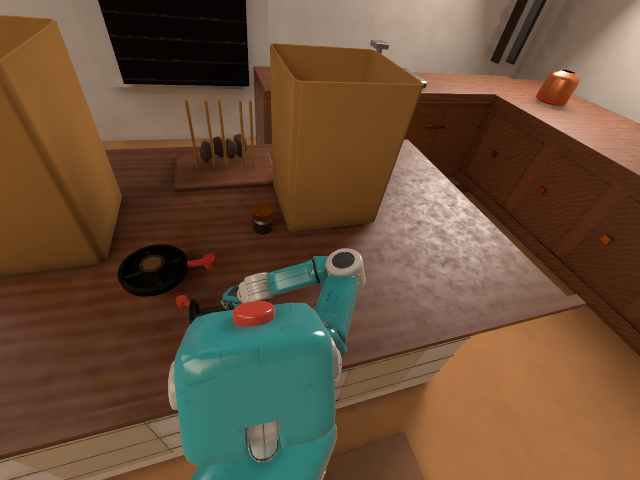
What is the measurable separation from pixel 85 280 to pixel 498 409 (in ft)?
6.73

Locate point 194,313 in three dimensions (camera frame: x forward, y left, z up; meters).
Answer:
(0.755, 0.312, -0.183)

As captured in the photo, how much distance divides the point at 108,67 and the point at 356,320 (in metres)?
3.14

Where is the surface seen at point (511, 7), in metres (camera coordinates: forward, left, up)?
(3.459, -2.181, 2.647)

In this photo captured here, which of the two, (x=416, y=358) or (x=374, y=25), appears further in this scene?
(x=374, y=25)

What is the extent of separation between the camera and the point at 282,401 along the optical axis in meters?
0.28

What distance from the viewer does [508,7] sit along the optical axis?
344.9cm

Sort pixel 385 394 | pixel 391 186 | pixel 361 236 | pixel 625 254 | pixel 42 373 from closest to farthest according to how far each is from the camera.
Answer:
pixel 42 373
pixel 361 236
pixel 391 186
pixel 385 394
pixel 625 254

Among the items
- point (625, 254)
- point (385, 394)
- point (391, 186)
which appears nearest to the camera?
point (391, 186)

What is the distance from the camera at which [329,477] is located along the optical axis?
137.7cm

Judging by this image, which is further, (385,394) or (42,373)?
(385,394)

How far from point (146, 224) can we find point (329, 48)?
3.026 ft

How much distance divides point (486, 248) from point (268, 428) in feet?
3.97

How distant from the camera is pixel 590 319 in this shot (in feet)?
7.34

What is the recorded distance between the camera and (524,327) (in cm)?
211.8

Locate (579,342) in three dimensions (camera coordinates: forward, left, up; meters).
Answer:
(2.082, -1.779, -0.703)

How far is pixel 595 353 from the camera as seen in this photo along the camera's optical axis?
2034mm

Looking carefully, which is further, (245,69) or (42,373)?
(245,69)

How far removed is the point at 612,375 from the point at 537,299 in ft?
5.02

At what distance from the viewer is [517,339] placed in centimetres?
204.2

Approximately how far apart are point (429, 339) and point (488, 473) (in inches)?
44.78

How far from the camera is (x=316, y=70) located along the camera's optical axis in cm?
112.7

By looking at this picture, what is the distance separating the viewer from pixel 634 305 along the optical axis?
207.7 centimetres
